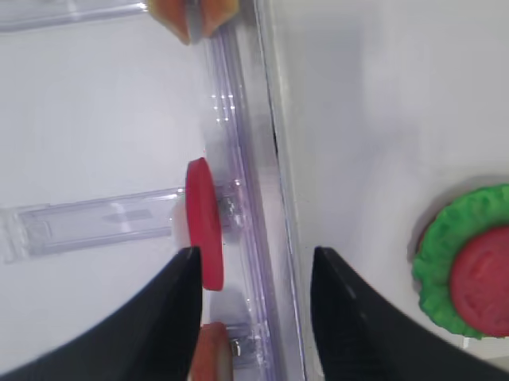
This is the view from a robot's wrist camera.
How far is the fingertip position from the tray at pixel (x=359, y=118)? around 17.6 centimetres
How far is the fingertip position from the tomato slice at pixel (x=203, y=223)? around 8.8 centimetres
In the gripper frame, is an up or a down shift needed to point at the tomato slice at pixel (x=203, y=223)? down
